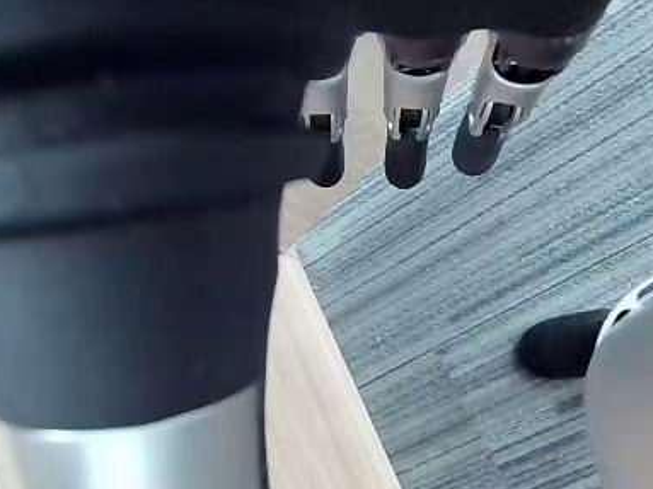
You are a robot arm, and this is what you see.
The surface at (314, 414) sits 58.2cm from the camera.
Looking through the camera, the surface at (256, 178) is about 5.1cm away.
For the surface at (643, 215) versus the surface at (435, 225), the deeper object is the surface at (435, 225).
Seen from the camera, the surface at (589, 241) lies at a depth of 55.7cm.
